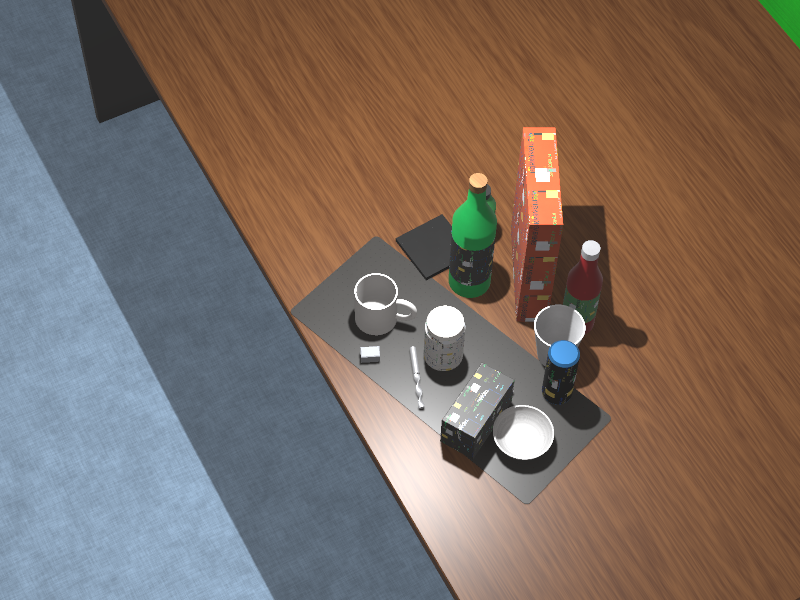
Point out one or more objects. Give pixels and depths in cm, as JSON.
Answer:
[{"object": "cup", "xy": [557, 328], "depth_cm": 299.0}]

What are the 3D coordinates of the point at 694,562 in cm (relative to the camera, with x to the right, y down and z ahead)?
(47.9, 42.7, 279.6)

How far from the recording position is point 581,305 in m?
2.941

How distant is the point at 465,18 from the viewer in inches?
134.55

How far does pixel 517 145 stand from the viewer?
324.9 cm

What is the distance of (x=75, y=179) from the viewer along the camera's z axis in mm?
3980

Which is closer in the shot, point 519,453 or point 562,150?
point 519,453

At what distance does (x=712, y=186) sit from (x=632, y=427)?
54.3 centimetres

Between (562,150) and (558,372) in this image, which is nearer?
(558,372)

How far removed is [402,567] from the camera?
347.2 cm

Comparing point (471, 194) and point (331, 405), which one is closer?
point (471, 194)

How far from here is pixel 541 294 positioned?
116.65 inches

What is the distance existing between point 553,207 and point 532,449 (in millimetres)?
414

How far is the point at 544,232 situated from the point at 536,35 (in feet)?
2.371

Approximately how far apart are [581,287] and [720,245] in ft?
1.211

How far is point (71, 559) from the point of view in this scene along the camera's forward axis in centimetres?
347.1

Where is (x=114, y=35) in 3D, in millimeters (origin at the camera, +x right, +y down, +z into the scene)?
(-641, -594, 3858)

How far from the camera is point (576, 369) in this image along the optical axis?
2.868m
